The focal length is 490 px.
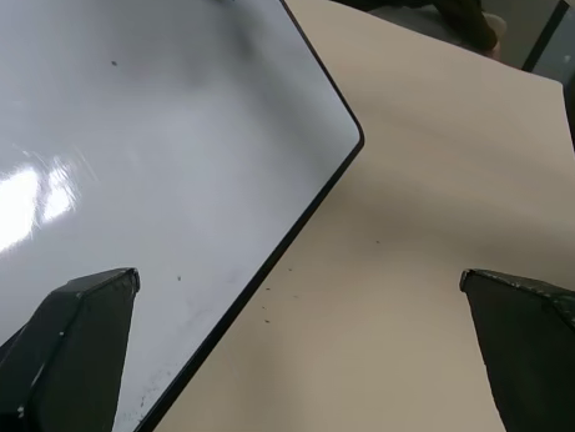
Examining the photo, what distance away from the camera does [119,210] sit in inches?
6.53

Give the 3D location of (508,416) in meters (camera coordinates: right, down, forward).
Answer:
(0.038, 0.035, 0.085)

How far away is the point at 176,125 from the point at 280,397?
11.6 cm

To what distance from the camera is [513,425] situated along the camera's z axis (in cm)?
8.4

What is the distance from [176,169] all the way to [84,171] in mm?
42

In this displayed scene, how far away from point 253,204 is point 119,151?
0.073 meters

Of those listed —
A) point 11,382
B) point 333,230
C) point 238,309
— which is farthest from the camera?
point 333,230

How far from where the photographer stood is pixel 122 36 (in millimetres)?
194

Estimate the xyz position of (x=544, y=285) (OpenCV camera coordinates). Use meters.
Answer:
(0.044, 0.012, 0.086)

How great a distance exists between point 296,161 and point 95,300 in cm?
20.2

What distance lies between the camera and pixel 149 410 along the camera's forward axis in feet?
0.496

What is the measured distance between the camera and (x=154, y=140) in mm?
190

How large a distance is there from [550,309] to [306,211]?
193mm

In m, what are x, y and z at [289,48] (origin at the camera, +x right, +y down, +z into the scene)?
(0.001, -0.100, 0.300)

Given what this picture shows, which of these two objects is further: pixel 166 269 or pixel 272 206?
pixel 272 206

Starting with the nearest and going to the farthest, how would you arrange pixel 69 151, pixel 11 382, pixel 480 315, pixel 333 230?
pixel 11 382, pixel 480 315, pixel 69 151, pixel 333 230

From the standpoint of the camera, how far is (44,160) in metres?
0.149

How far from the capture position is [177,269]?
0.180 m

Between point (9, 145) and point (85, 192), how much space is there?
2.6 cm

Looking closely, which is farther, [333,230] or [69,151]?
[333,230]

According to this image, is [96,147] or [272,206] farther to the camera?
[272,206]

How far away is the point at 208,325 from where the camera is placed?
0.608 ft

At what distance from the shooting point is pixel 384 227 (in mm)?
286
